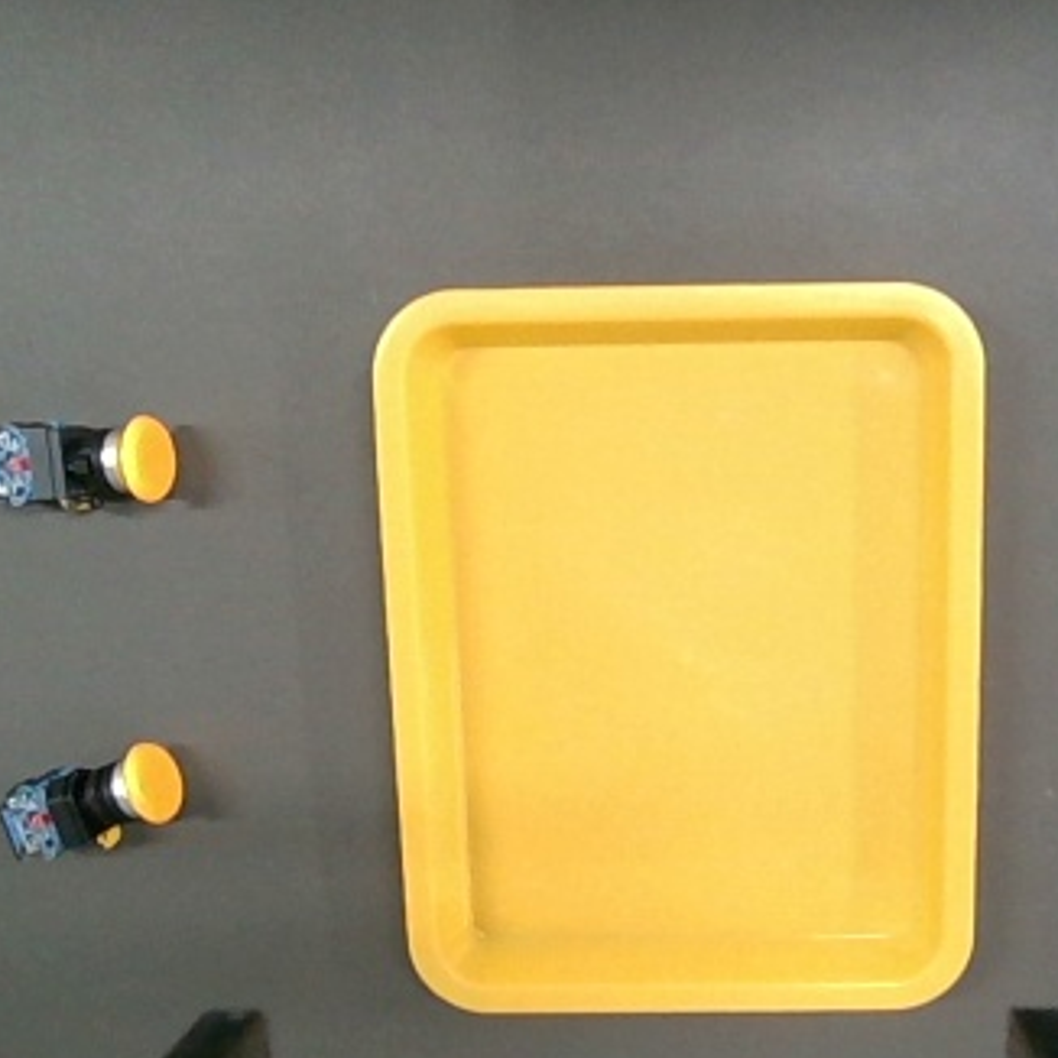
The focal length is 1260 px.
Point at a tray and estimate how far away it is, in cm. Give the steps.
Position in the image: (683, 511)
Edge pixels: (678, 287), (678, 1010)
Size in the image = 1010 - 287 = 723 px
True size ≈ 33.1 cm
Depth = focal length · true size / size in the image = 1260 · 33.1 / 723 = 57.7 cm
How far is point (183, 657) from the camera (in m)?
0.60
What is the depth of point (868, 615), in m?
0.59
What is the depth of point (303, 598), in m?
0.59
